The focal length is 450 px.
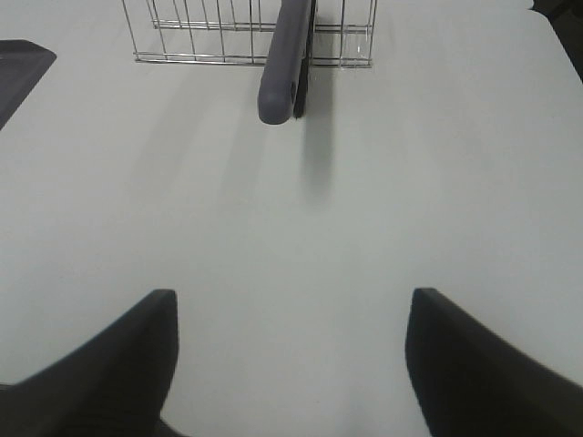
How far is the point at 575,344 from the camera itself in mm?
350

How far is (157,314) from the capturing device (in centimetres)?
9.9

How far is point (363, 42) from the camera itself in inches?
23.94

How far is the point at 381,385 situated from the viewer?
331 millimetres

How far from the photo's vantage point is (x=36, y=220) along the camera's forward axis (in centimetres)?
42.4

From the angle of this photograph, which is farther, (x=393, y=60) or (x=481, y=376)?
(x=393, y=60)

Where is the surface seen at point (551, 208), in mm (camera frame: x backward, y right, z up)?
(-432, 244, -6)

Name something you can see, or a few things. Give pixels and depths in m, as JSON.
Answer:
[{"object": "rack", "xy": [228, 41], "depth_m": 0.610}, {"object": "brush handle", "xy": [283, 69], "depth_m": 0.361}]

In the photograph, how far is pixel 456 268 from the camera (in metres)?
0.391

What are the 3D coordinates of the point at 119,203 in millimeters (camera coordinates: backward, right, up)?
(-437, -164, -1)

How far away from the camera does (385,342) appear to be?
0.351 metres

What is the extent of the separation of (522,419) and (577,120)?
21.21 inches

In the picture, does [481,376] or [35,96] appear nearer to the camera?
[481,376]

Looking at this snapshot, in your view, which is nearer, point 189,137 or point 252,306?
point 252,306

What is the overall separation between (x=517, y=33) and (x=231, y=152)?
1.411 ft

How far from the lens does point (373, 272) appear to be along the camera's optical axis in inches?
15.31

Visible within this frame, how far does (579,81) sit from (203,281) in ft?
1.639

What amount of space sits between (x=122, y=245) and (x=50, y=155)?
0.492ft
